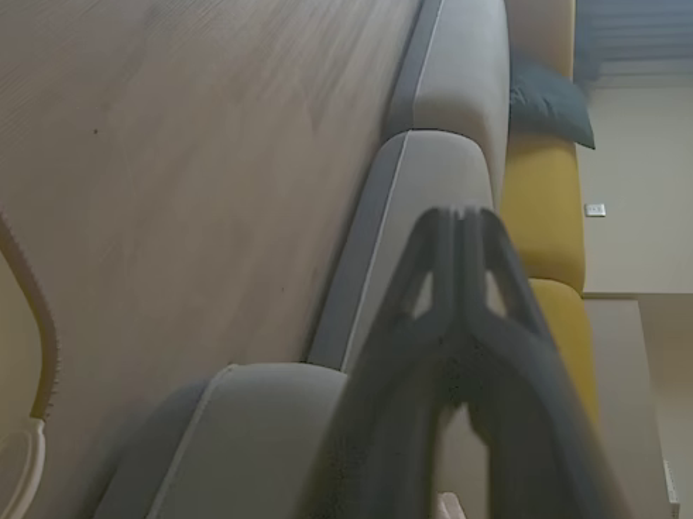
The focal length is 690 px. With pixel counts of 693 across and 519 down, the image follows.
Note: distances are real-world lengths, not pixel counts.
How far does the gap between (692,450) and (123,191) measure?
239.0 cm

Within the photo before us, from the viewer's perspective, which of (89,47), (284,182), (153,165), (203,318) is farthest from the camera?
(284,182)

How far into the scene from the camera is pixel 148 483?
0.79m

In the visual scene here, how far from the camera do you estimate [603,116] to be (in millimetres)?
3525

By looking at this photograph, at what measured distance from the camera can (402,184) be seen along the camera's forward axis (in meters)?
1.77

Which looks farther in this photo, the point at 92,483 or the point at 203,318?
the point at 203,318

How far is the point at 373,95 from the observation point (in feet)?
6.60

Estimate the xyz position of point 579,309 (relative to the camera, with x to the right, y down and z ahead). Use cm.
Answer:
(73.8, 16.6, 217.1)

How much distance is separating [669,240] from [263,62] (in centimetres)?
214.9

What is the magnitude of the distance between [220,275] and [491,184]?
116.8 cm

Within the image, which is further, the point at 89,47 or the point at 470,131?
the point at 470,131

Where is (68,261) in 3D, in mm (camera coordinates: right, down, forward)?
(-291, -3, 804)

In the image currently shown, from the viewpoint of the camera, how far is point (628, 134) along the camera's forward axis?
336.2cm

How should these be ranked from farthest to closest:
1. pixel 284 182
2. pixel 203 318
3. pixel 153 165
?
pixel 284 182, pixel 203 318, pixel 153 165

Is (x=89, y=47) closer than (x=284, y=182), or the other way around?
(x=89, y=47)

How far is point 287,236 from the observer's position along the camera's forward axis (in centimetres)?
139.6

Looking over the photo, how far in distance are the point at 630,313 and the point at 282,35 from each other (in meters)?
1.79

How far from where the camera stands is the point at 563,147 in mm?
2729

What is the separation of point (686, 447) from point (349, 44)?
1954 millimetres

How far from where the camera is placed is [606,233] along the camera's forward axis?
9.263 ft

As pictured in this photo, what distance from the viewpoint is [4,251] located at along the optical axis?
1.656ft

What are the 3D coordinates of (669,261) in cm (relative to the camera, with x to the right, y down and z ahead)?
(130.5, 2.4, 267.2)

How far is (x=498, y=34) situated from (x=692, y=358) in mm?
1590
